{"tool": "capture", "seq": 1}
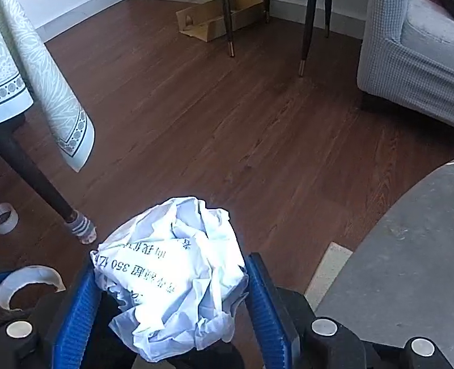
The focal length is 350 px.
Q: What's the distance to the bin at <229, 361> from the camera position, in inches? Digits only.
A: 21.7
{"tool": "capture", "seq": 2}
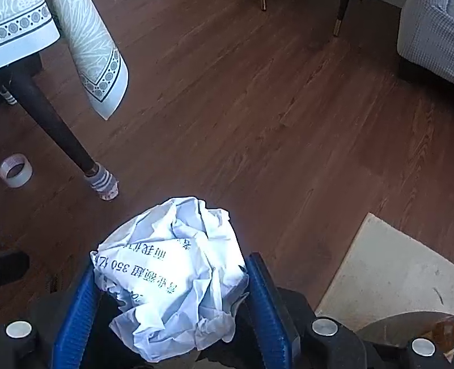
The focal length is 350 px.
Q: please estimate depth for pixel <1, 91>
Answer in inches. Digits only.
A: 34.8
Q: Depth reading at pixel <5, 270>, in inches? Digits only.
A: 5.5
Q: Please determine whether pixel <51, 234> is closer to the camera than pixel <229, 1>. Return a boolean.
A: true
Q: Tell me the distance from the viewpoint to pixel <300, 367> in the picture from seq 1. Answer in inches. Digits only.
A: 2.8
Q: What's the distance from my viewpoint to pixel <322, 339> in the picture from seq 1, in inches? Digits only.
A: 3.0
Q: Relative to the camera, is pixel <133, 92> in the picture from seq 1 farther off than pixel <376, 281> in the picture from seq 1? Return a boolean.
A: true
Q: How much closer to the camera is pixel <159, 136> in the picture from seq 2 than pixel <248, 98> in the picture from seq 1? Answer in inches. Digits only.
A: 11.8
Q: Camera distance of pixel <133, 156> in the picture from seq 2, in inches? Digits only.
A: 31.9
